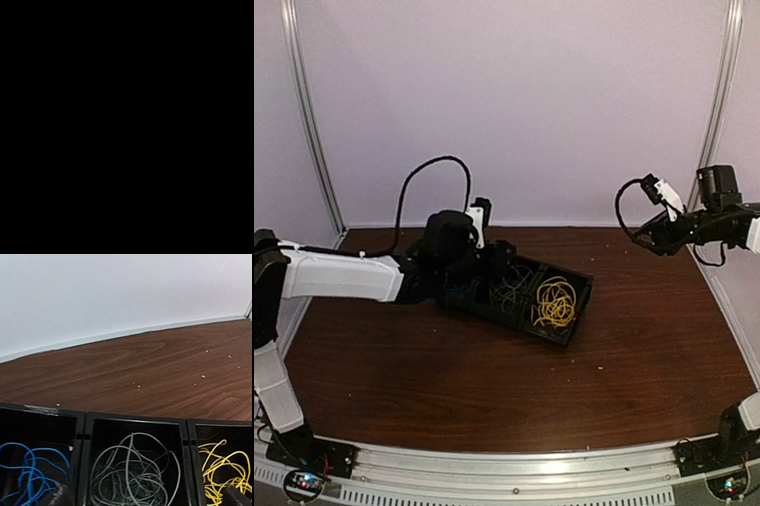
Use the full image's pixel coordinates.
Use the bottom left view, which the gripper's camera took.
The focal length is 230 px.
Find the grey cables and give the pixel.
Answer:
(135,483)

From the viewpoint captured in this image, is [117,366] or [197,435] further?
[117,366]

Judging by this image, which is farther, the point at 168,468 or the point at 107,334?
the point at 107,334

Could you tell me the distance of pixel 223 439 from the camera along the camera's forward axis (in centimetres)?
29.0

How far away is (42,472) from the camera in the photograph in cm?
28.5

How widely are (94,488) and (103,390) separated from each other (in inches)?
6.72

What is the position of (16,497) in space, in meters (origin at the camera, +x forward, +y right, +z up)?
(0.254, -0.146, -0.152)

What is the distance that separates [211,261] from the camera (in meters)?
0.477

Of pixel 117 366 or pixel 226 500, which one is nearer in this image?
pixel 226 500

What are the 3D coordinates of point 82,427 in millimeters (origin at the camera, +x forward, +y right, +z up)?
(256, -50, -53)

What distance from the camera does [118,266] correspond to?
409mm

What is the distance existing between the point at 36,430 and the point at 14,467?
0.057 metres

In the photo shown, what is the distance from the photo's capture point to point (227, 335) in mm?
561

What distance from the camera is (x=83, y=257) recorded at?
369 millimetres

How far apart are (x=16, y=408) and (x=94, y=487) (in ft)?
0.460

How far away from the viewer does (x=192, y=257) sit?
45.1 cm

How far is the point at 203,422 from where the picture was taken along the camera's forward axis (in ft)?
0.896

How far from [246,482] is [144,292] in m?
0.414
